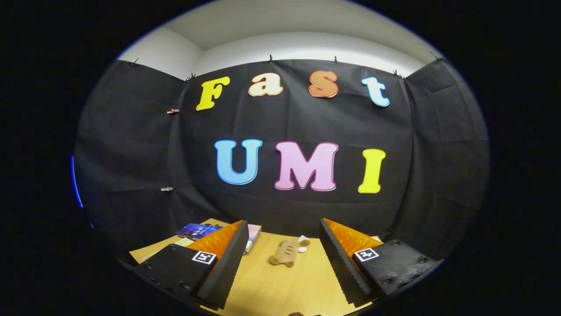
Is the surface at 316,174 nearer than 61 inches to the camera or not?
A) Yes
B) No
A
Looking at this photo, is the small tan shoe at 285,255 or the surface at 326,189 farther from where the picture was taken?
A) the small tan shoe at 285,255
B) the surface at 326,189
B
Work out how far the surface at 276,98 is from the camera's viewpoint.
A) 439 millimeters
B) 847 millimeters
B
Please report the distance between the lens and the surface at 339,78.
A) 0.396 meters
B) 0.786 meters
B
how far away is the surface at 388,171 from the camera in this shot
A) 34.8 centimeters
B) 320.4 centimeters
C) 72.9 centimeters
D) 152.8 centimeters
C
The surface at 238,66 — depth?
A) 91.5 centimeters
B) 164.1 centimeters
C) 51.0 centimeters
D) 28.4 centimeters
A
